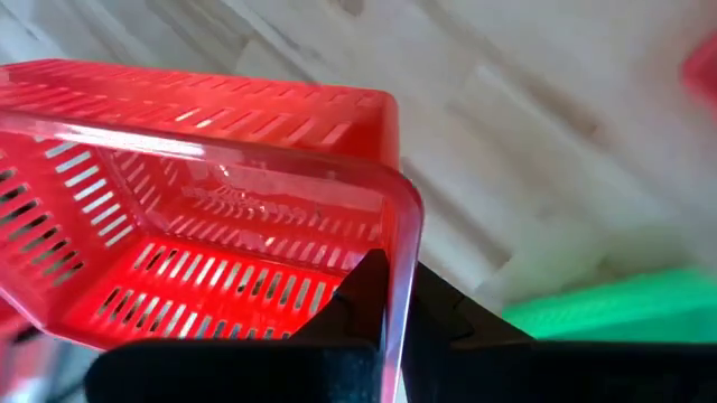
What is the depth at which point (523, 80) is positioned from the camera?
0.802ft

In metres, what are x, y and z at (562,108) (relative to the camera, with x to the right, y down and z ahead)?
(0.135, -0.065, 0.240)

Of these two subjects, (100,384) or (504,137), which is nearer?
(100,384)

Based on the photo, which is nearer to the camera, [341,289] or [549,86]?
[341,289]

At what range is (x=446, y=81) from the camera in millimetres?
263

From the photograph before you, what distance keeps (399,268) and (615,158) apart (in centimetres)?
23.3

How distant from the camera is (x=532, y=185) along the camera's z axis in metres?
0.260

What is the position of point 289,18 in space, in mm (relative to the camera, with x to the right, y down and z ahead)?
(-59, -154, 297)

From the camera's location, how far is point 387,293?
3.02 inches

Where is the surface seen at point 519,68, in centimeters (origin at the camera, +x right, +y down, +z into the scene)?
(10.7, -9.2, 24.4)

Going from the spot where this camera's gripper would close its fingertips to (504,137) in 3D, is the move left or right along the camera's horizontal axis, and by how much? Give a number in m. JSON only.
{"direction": "right", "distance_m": 0.093}

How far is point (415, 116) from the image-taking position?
27.9 centimetres

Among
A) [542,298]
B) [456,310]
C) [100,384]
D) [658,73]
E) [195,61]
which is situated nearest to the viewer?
[100,384]

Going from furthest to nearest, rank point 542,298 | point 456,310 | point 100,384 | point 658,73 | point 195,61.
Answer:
point 195,61 > point 542,298 > point 658,73 > point 456,310 > point 100,384

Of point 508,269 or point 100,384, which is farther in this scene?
point 508,269

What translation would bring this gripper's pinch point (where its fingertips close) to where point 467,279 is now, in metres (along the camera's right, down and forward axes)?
(0.077, 0.042, 0.188)

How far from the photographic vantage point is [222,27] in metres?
0.324

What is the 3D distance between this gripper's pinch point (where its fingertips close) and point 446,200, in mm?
188

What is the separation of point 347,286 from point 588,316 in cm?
26.3

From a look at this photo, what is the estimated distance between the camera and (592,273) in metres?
0.260

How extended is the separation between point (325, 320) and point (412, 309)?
0.070 feet

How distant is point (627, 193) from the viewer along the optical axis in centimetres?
23.8

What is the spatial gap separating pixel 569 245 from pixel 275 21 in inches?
11.49

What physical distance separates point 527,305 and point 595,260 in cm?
6.0

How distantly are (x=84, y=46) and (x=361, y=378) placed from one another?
51.2 centimetres

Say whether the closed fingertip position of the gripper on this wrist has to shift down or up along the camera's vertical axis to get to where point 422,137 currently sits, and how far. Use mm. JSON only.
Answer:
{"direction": "up", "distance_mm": 71}

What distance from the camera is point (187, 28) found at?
0.339m
